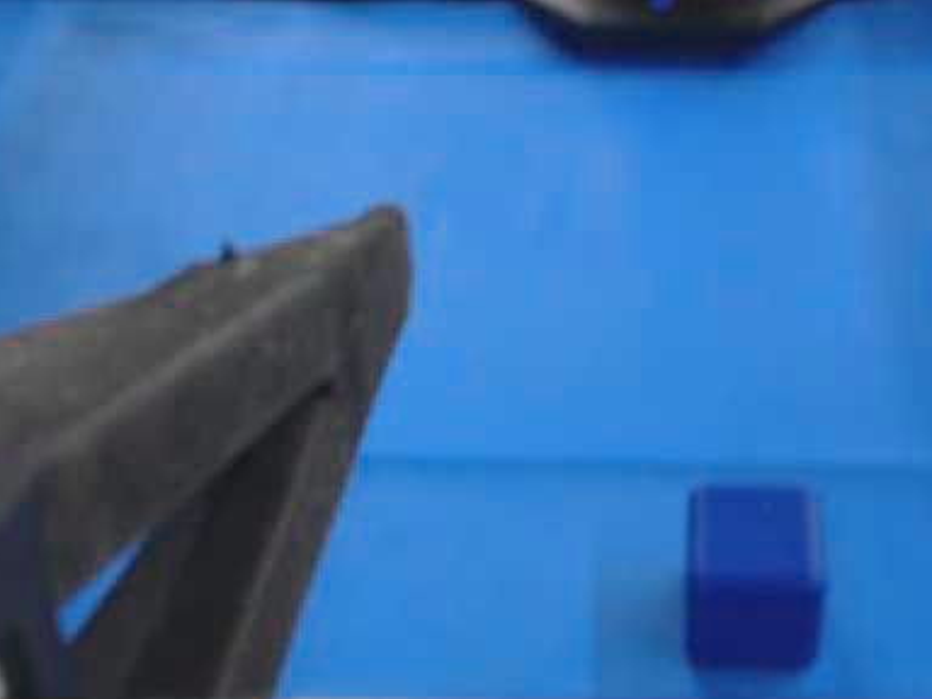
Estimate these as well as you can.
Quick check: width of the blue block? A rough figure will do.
4 centimetres
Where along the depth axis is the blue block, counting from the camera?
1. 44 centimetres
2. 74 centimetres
1
